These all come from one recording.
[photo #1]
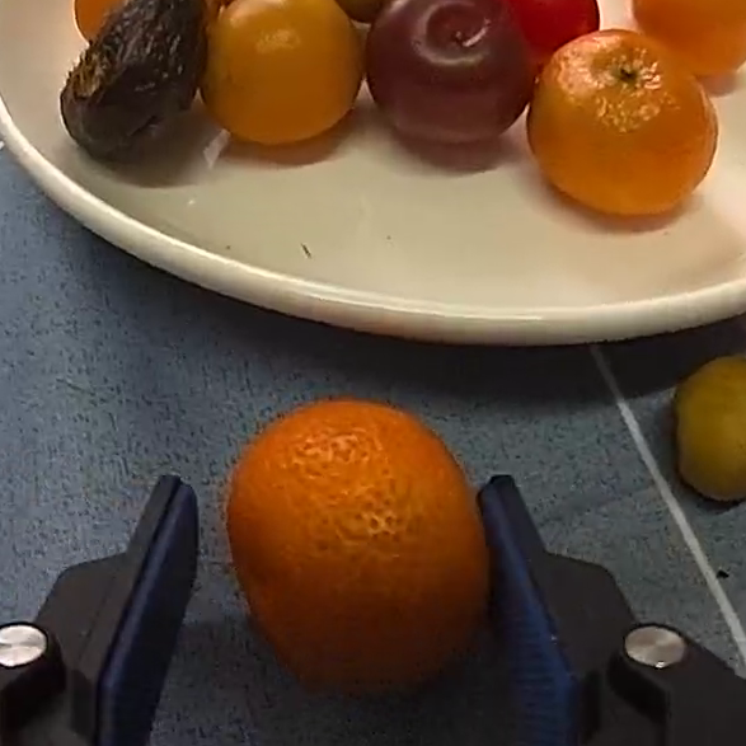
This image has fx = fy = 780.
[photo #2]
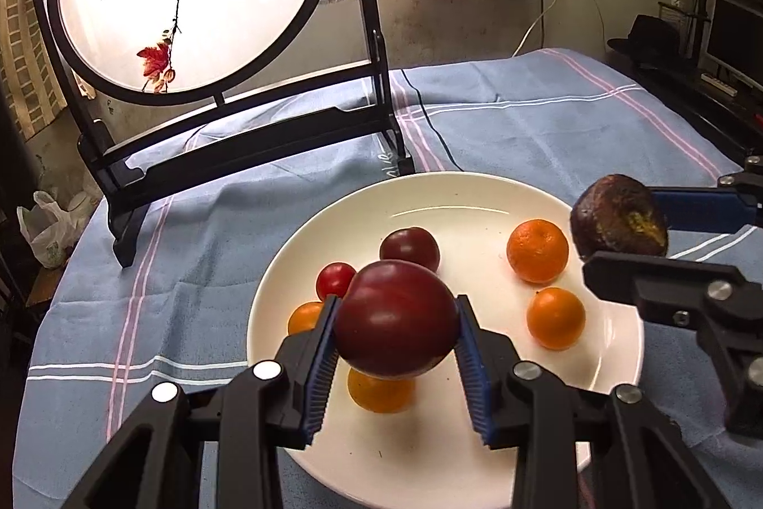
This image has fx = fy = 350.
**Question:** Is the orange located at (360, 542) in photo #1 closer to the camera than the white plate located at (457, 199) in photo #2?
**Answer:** yes

